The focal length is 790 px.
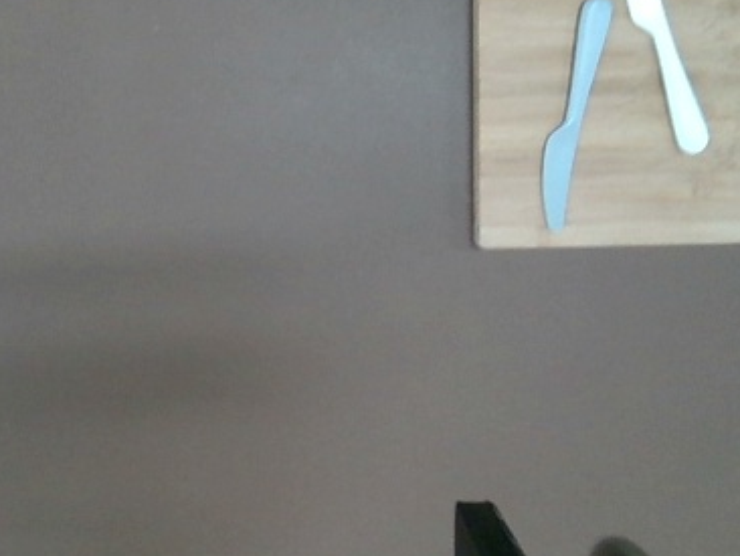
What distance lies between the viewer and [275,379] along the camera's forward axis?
0.618 metres

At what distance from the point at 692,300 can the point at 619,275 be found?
6.1 cm

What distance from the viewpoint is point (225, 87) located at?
57.9 centimetres

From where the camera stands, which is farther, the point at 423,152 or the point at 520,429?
the point at 520,429

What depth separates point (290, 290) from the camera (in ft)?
1.996

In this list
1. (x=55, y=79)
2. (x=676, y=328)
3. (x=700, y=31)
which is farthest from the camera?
(x=676, y=328)

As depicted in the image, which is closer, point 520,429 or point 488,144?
point 488,144

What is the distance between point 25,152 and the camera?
1.865 ft

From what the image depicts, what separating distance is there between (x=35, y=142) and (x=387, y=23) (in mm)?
283

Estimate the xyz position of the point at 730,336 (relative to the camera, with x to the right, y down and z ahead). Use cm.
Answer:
(28.1, 4.5, 65.3)

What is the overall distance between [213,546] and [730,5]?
1.892 feet

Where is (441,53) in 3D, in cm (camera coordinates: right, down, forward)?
(5.3, -17.0, 59.4)

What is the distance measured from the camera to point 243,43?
0.575 metres

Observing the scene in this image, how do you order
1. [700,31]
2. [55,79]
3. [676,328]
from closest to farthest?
[55,79]
[700,31]
[676,328]

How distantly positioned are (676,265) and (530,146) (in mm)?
152

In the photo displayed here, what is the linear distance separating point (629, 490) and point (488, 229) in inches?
9.65

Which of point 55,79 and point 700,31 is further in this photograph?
point 700,31

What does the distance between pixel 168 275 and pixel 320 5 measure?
237 millimetres

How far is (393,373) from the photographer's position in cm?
62.8

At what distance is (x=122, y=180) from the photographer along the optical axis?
1.904ft

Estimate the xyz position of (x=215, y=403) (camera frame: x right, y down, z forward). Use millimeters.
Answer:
(-123, 99, 615)

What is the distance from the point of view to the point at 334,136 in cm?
59.4

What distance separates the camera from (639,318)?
643mm
